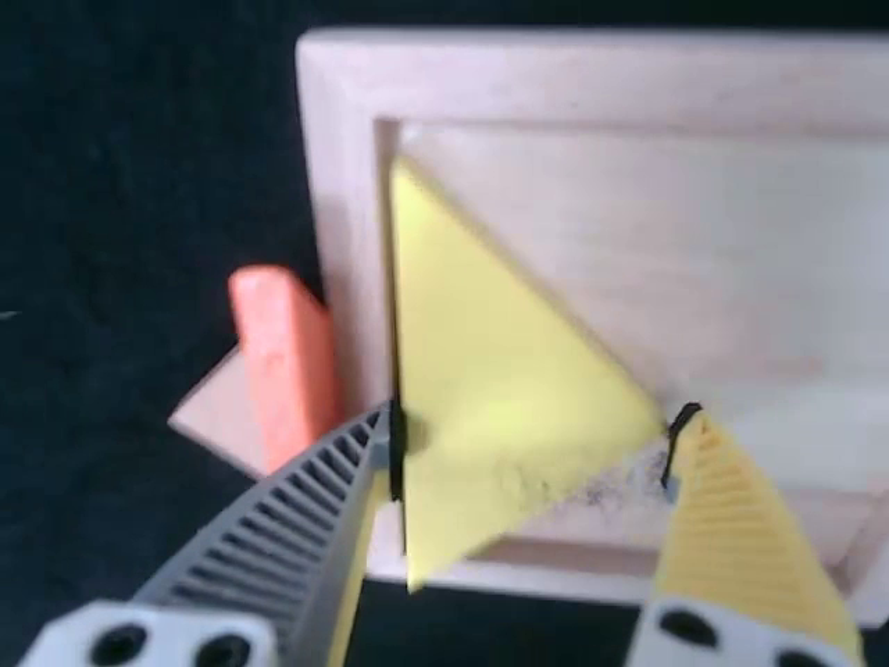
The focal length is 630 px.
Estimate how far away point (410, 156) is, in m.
0.10
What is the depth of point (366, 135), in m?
0.10
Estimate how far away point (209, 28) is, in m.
0.09
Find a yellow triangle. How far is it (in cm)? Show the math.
Location: (520, 409)
Opposite edges: (400, 375), (619, 365)
Apparent size = sqrt((619 - 400)^2 + (375 - 365)^2) = 219 px
True size: about 4.1 cm
Depth = focal length * true size / apparent size = 630 * 4.1 / 219 = 11.8 cm
